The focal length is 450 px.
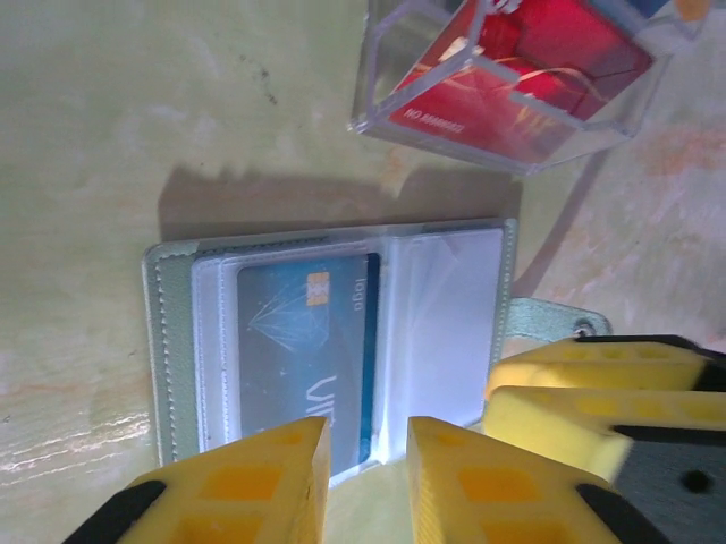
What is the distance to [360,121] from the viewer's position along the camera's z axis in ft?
0.493

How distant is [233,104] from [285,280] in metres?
0.053

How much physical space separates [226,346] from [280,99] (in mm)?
75

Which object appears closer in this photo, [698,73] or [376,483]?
[376,483]

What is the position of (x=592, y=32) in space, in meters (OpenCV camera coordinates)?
(0.073, -0.076, 0.141)

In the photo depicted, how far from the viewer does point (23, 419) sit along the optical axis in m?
0.112

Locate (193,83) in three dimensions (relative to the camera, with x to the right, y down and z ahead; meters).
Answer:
(-0.045, -0.050, 0.118)

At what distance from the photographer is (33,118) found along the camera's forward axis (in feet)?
0.330

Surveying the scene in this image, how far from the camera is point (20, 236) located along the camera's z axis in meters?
0.104

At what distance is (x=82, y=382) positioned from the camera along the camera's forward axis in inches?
4.67

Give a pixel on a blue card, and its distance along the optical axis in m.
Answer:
(301, 340), 0.146 m

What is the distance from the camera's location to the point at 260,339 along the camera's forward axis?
0.450 feet

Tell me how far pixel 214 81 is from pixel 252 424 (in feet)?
0.340

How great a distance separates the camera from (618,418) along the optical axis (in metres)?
0.108

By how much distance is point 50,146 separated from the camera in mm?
103

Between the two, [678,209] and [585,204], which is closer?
[585,204]

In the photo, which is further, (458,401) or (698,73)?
(698,73)

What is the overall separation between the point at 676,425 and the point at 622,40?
12.4 centimetres
